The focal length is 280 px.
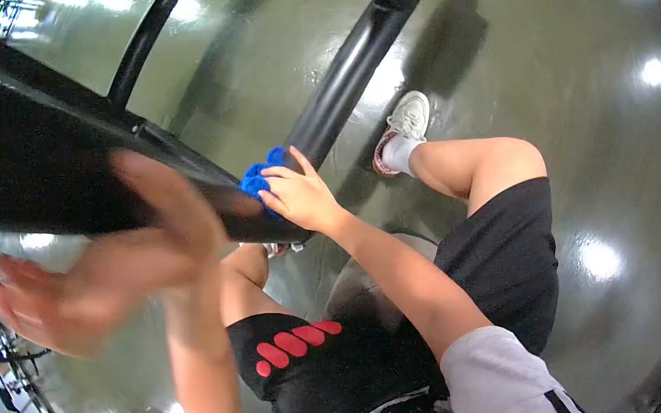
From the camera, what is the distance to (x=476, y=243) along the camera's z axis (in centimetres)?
33.3

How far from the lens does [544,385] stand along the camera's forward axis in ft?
0.445

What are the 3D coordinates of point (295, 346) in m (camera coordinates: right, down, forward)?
(-0.045, 0.189, 0.351)

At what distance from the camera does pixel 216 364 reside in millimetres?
197

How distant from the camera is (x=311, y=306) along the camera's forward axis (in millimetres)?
812

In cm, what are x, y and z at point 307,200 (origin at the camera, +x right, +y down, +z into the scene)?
(-3.4, -0.9, 41.8)

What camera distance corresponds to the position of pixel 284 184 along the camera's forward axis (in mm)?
429

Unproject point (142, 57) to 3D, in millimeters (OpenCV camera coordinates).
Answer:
(-499, -429, 574)

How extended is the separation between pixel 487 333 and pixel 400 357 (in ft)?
0.560

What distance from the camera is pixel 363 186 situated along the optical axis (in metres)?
0.779

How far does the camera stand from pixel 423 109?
2.226ft

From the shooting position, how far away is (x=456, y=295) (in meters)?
0.251

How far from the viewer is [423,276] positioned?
28.1cm
